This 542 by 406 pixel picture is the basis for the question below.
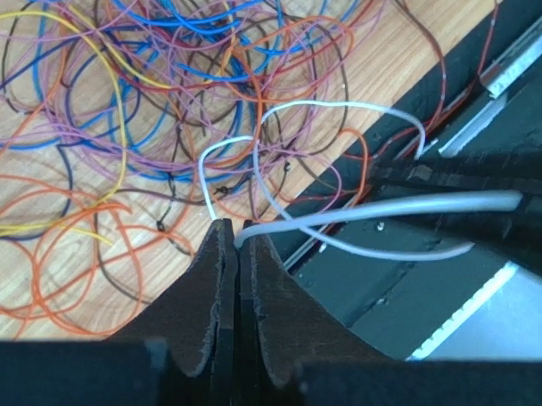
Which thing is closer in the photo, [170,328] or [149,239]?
[170,328]

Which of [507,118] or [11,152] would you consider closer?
[11,152]

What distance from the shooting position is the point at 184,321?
0.270 feet

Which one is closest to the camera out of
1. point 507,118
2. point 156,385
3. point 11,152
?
point 156,385

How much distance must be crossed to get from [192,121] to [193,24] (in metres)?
0.062

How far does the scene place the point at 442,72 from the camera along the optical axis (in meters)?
0.393

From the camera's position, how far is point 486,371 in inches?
1.31

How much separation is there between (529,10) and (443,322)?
0.235m

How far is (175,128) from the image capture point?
35.6cm

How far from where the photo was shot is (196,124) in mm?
359

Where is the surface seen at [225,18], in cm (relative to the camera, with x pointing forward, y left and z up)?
(32.7, 2.7, 10.7)

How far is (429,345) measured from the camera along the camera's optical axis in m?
0.451

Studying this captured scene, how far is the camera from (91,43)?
1.038 feet

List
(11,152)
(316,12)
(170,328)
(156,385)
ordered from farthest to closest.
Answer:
(316,12), (11,152), (170,328), (156,385)

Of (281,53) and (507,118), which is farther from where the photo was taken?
(507,118)

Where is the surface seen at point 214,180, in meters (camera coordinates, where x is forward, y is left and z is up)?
(0.371, 0.037, 0.015)

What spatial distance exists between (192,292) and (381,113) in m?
0.318

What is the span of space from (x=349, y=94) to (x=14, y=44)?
0.686 ft

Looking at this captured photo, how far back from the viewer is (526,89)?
0.414 metres

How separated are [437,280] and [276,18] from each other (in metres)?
0.225

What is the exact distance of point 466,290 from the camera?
1.464ft

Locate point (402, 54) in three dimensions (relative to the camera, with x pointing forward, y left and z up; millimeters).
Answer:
(383, -87, 99)

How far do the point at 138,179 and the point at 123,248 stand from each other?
4.7 centimetres
